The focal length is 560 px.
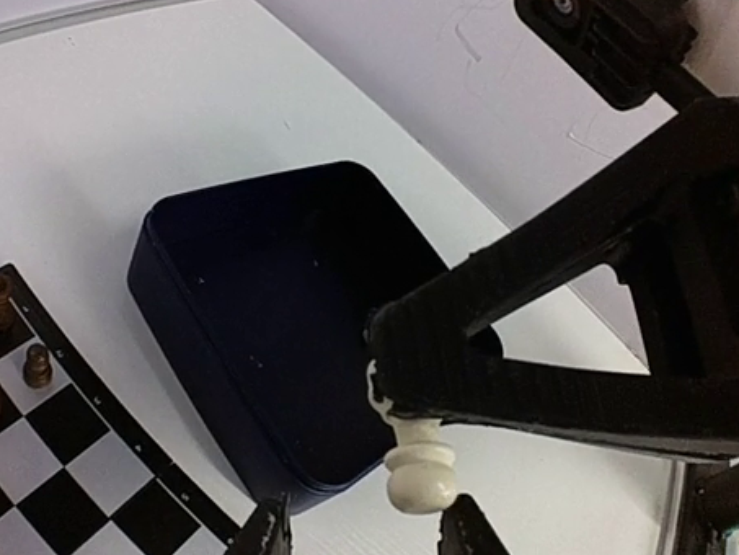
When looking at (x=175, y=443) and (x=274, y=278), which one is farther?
(x=274, y=278)

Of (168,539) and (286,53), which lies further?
(286,53)

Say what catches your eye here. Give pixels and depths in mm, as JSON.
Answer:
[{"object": "dark blue tray", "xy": [284, 296], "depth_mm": 373}]

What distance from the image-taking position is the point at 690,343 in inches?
4.11

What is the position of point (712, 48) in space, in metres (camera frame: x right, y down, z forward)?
(0.081, -0.053, 0.106)

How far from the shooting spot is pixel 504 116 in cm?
55.2

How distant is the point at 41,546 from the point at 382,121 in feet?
1.615

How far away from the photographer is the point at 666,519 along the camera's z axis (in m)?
0.439

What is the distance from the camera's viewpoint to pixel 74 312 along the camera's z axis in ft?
0.937

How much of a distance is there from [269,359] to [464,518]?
0.869ft

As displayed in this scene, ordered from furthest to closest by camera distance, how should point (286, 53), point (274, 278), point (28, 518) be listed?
point (286, 53) > point (274, 278) > point (28, 518)

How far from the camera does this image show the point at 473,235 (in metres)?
0.531

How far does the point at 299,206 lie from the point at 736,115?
344 mm

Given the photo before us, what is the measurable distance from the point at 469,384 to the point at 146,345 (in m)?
0.258

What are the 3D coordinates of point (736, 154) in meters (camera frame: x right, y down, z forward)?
(0.064, -0.020, 0.080)

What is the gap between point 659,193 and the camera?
0.283 feet

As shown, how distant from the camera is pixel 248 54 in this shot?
51.8 centimetres

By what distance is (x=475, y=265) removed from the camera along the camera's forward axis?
9.3 centimetres
